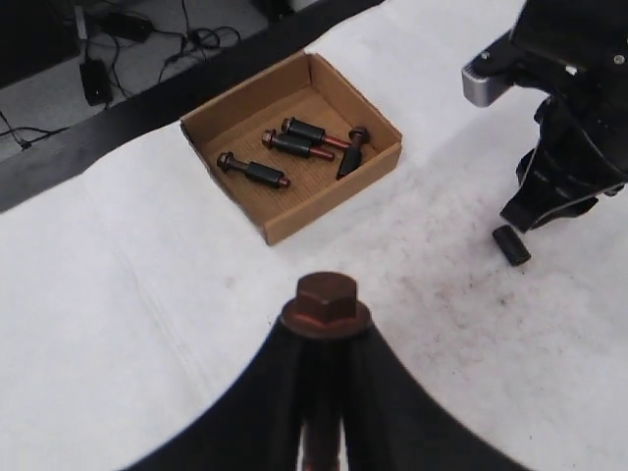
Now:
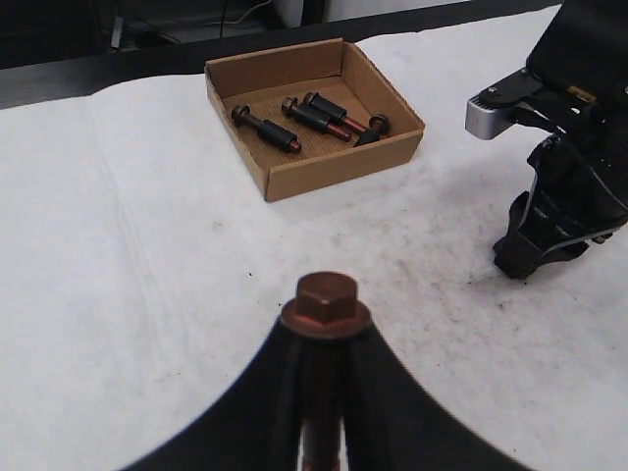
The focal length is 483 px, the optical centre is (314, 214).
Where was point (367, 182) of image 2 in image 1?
[359, 200]
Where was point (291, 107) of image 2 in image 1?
[272, 139]
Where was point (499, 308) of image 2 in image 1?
[502, 304]
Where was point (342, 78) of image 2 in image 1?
[314, 87]
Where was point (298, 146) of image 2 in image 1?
[287, 182]
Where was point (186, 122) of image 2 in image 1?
[178, 179]
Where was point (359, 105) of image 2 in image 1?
[336, 115]
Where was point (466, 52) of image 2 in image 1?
[433, 20]
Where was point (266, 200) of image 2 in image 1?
[269, 244]
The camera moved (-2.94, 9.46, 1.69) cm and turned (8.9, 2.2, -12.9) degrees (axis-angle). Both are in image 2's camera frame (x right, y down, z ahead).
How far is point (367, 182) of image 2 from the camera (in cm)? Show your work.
Same point in image 1: (359, 200)
Lens distortion: small
With the camera's turn undone = (359, 200) rotated by (-8.9, -2.2, 12.9) degrees = (334, 283)
Parallax in y = 283 - 182 = 101 px
Pixels from centre = 283 - 214 = 69 px
Depth = (focal length * move down - pixels from centre * move ahead) / parallax = (483 * 9.46 - 69 * 1.69) / 101 = (4569.18 - 116.61) / 101 = 4452.57 / 101 = 44.1 cm
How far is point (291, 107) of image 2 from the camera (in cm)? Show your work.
Same point in image 1: (272, 139)
Lens distortion: small
With the camera's turn undone = (272, 139) rotated by (-8.9, -2.2, 12.9) degrees = (263, 204)
Parallax in y = 204 - 107 = 97 px
Pixels from centre = 204 - 214 = -10 px
Depth = (focal length * move down - pixels from centre * move ahead) / parallax = (483 * 9.46 - (-10) * 1.69) / 97 = (4569.18 - (-16.9)) / 97 = 4586.08 / 97 = 47.3 cm
